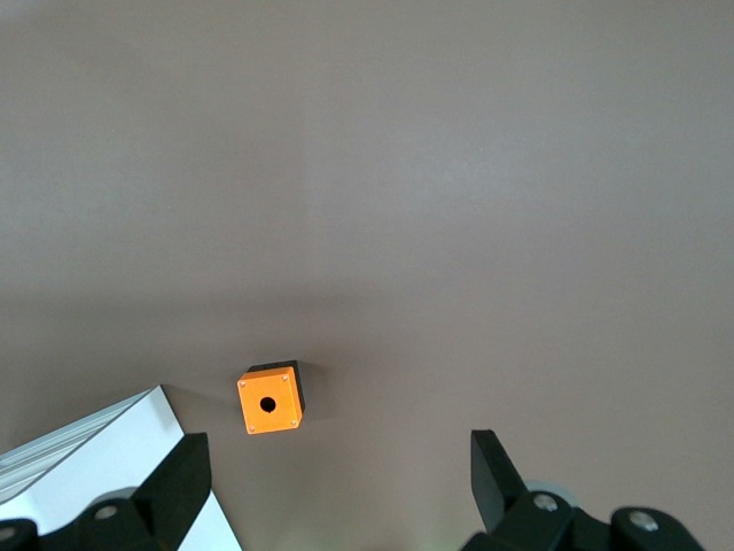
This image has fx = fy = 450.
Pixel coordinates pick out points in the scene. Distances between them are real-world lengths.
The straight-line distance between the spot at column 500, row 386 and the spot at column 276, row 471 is 37 cm.
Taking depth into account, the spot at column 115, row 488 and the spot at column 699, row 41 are 92 cm apart.
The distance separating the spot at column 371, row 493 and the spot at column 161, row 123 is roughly 63 cm.
